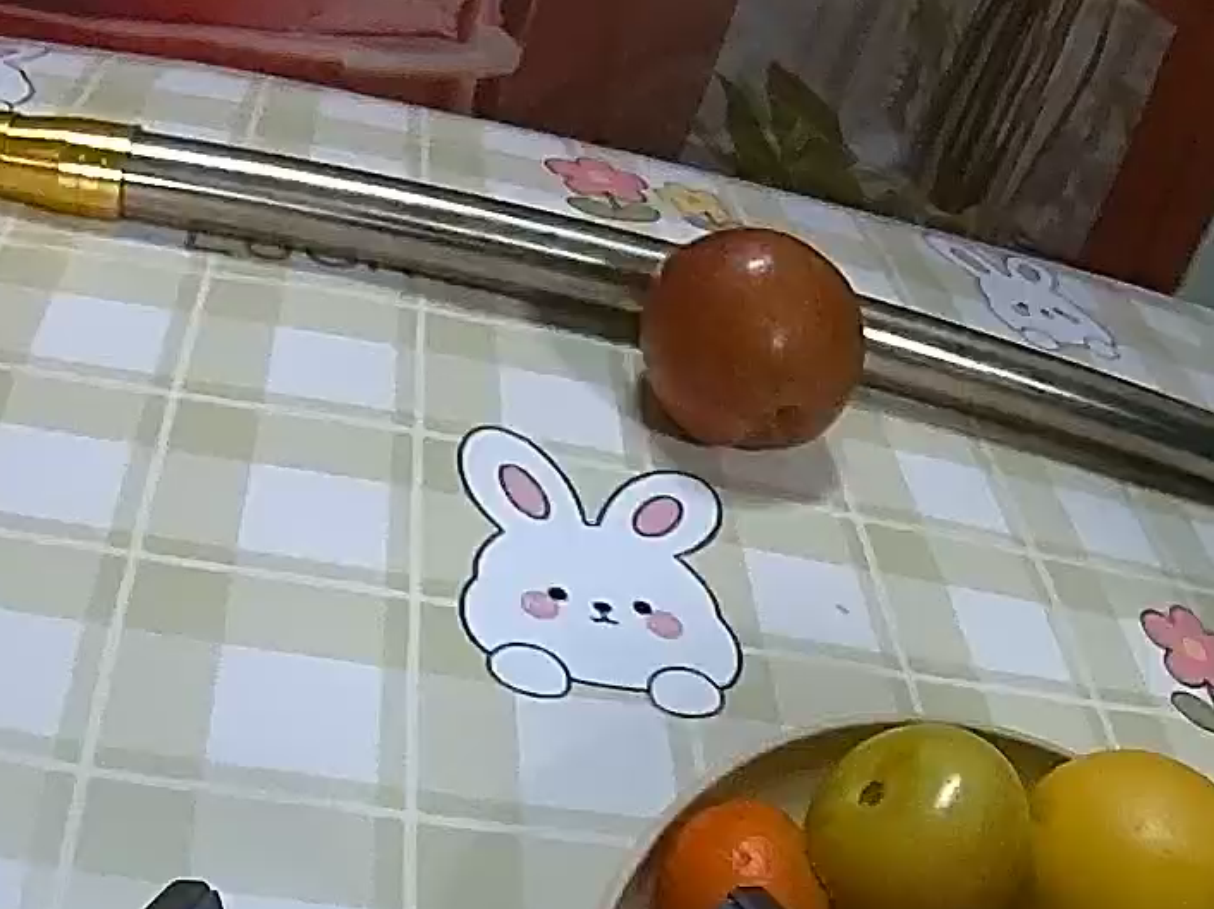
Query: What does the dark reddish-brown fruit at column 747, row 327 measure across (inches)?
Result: Edge to edge, the dark reddish-brown fruit at column 747, row 327 spans 2.4in.
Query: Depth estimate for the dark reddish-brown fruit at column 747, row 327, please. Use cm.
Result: Relative to the camera, the dark reddish-brown fruit at column 747, row 327 sits at a depth of 32.0cm.
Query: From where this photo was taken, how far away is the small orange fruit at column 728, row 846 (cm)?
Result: From the lens, the small orange fruit at column 728, row 846 is about 20.4cm away.
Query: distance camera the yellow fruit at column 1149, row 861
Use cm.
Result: The yellow fruit at column 1149, row 861 is at a depth of 21.3cm.
